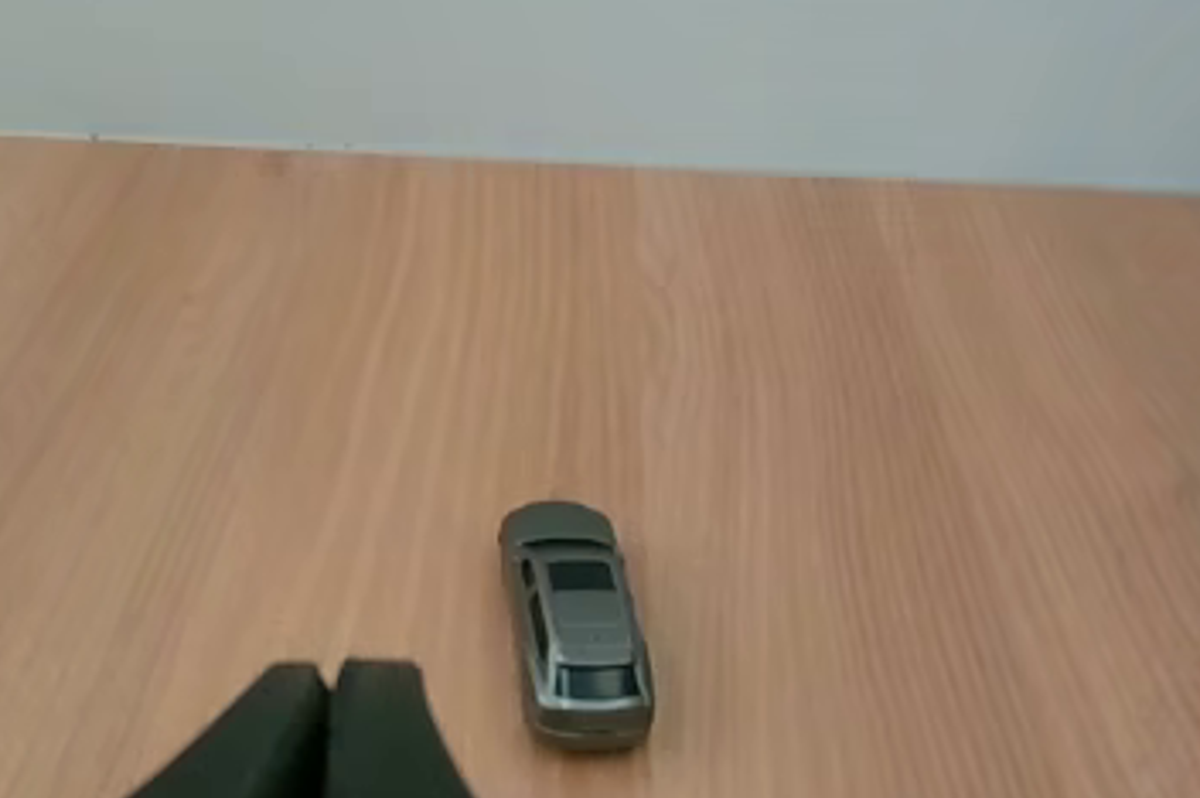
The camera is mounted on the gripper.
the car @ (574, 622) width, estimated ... 25 millimetres.
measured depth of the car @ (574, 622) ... 272 millimetres.
